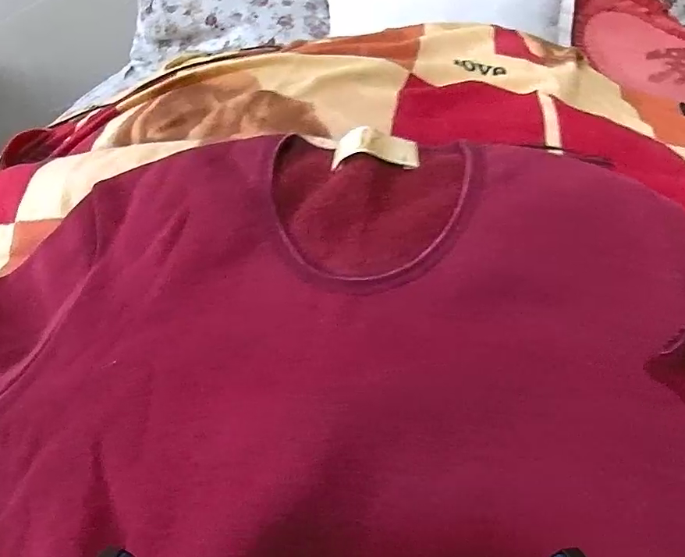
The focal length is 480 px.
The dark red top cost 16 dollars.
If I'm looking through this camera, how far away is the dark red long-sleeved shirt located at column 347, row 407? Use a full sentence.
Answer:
The picture puts the dark red long-sleeved shirt located at column 347, row 407 at a depth of 173 mm.
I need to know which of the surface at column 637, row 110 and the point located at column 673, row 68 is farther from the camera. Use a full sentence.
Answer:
When the surface at column 637, row 110 and the point located at column 673, row 68 are compared by camera distance, the farther is the point located at column 673, row 68.
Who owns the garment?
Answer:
I can't tell from the photo who owns it.
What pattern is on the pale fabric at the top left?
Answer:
It has a small floral print.
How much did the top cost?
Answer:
16 dollars.
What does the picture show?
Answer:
A dark red round-necked top is laid out on a colorful blanket, with pale fabric and other bedding behind it.
